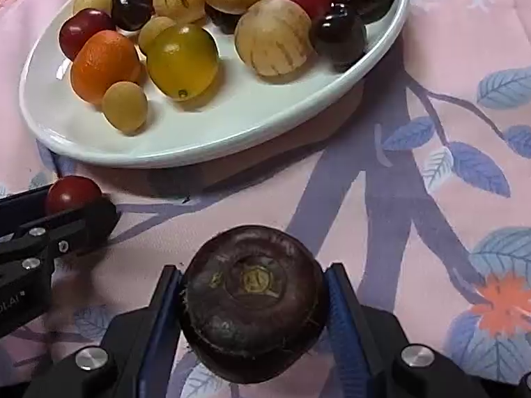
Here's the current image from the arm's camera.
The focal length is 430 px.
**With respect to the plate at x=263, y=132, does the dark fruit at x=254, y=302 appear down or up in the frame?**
down

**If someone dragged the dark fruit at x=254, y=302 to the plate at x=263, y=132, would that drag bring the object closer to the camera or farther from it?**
farther

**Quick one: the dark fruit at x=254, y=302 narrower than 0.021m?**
no

